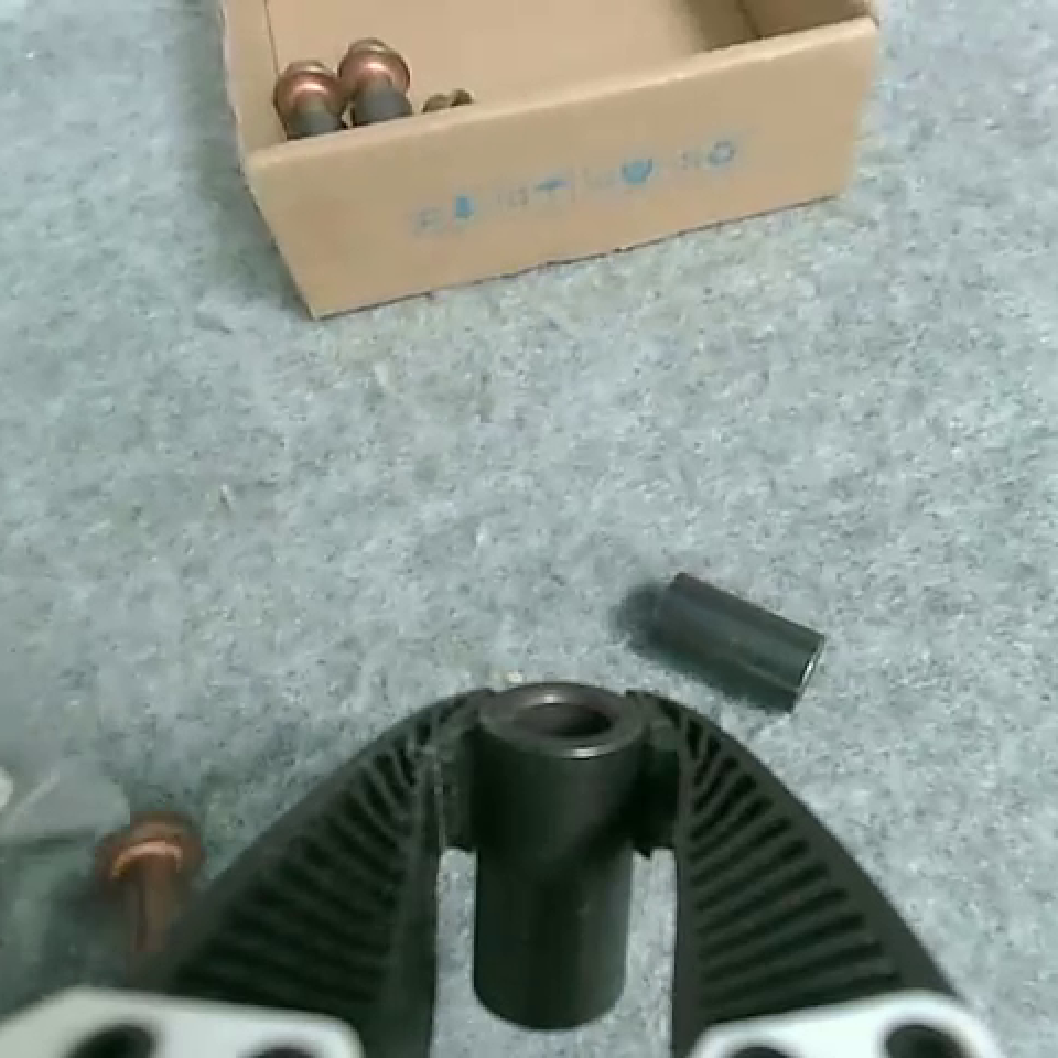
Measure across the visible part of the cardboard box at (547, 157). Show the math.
True span ≈ 15.3 cm
Edges: (243, 157), (851, 157)
Apparent span = 851 - 243 = 608 px
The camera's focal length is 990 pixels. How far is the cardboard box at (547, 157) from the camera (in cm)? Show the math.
Depth = focal length × true span / apparent span = 990 × 15.3 / 608 = 24.9 cm
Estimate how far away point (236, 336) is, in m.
0.264
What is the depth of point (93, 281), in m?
0.276
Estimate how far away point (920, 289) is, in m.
0.261
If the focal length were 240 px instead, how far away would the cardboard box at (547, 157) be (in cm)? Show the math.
Depth = focal length × true span / apparent span = 240 × 15.3 / 608 = 6.0 cm
